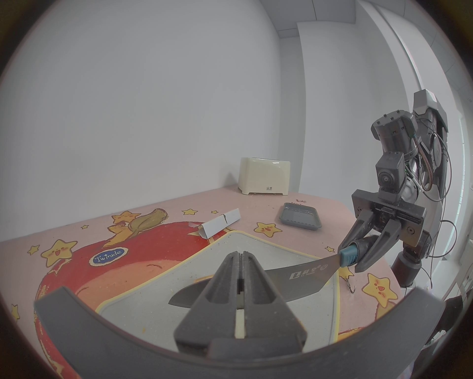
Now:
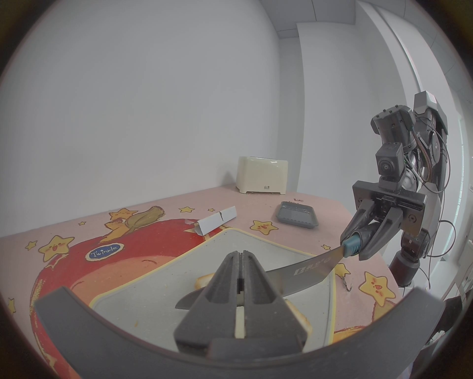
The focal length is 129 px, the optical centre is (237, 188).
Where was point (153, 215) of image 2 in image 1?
[156, 218]
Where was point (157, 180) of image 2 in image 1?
[160, 182]
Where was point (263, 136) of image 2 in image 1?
[265, 137]
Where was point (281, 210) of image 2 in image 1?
[284, 212]
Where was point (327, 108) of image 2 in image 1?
[328, 108]
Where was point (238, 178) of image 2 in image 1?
[240, 179]
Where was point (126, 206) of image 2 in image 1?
[129, 208]
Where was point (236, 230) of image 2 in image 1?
[240, 233]
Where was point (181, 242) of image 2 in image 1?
[185, 245]
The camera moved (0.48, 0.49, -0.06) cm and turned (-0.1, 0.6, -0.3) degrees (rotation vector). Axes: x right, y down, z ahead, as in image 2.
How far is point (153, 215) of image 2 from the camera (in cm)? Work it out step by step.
Match in image 1: (156, 218)
Lens distortion: too large to triangulate
Depth by eye: about 27.2 cm
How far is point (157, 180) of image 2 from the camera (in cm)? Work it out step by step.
Match in image 1: (160, 182)
Lens distortion: too large to triangulate
Depth by eye: about 36.8 cm
